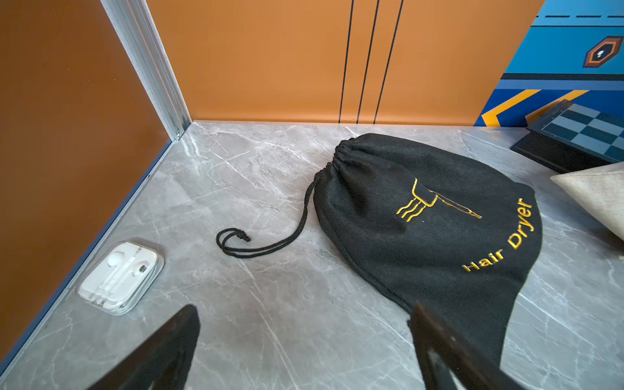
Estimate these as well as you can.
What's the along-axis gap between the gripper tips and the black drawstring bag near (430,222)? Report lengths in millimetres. About 91 millimetres.
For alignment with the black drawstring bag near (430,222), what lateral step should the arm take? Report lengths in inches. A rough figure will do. About 4 inches right, I think.
